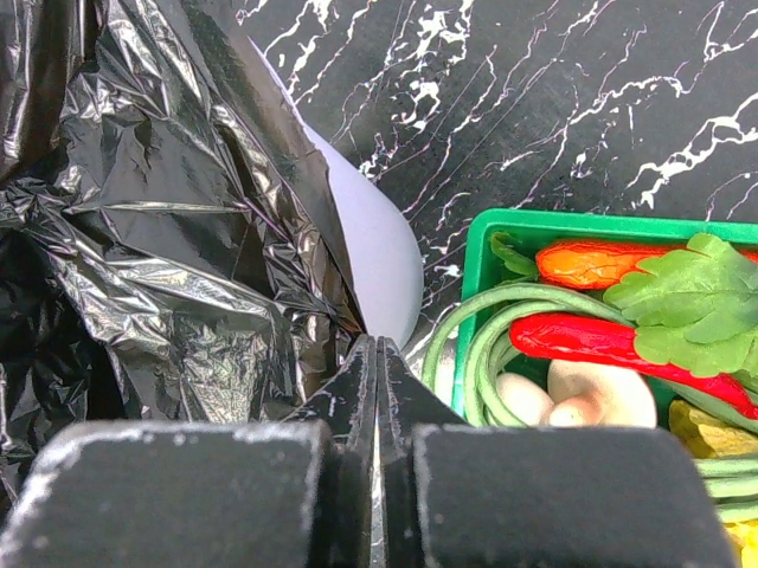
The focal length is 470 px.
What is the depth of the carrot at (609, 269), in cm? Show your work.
True size ~ 3.0 cm
Endpoints: (609, 241), (609, 286)
Apparent size = 286 - 241 = 45 px
Depth = focal length * true size / apparent size = 470 * 3.0 / 45 = 31.3 cm
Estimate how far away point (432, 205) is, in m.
0.390
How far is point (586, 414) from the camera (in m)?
0.300
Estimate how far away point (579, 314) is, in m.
0.316
